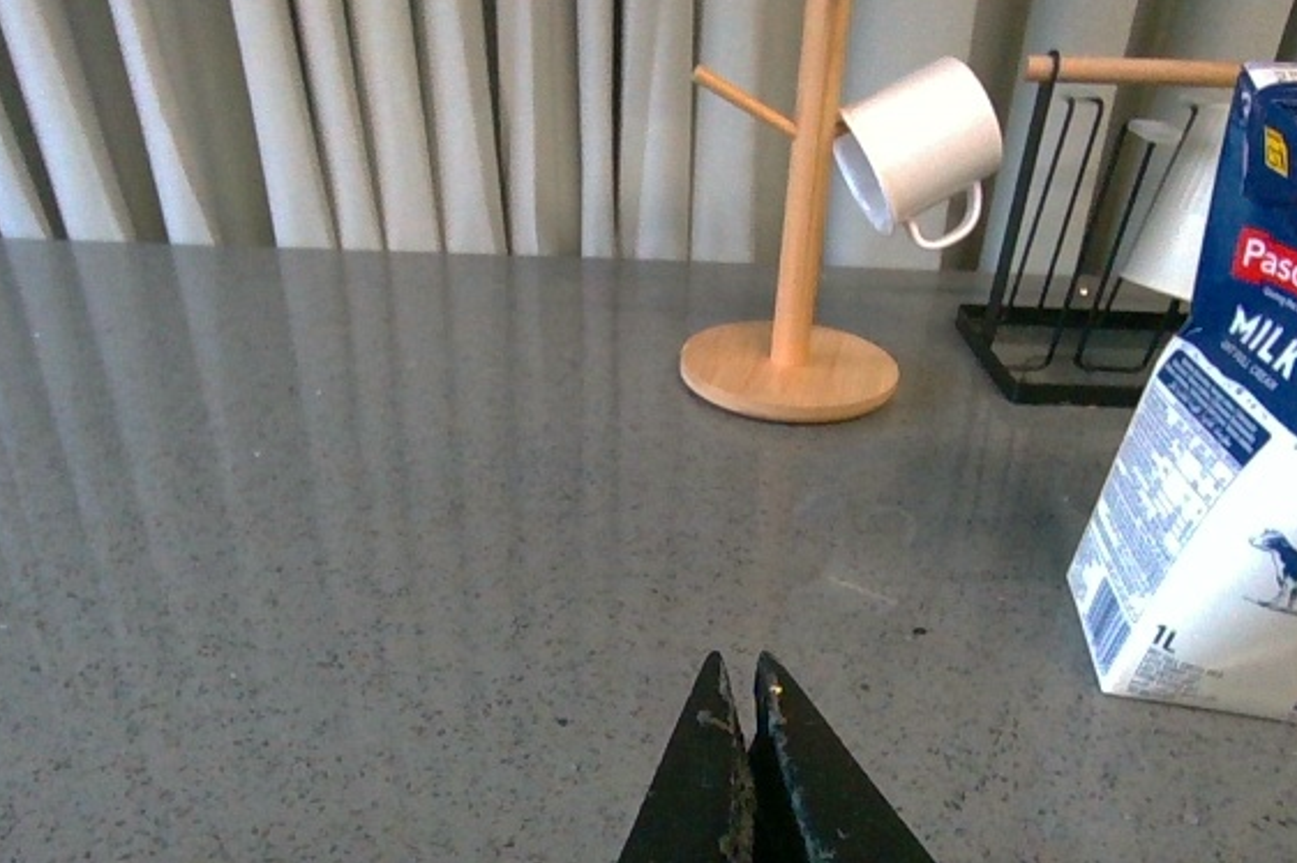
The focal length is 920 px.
Does the small white cup have a width larger than 10cm? True or false? -> false
Tell me how far it is between the small white cup seen at x=917, y=148 and the wooden tree seen at x=795, y=183. -> 6.3cm
